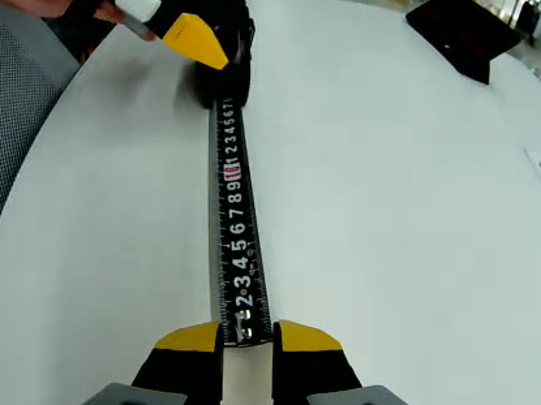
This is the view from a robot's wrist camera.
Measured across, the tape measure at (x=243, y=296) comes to 25 millimetres.
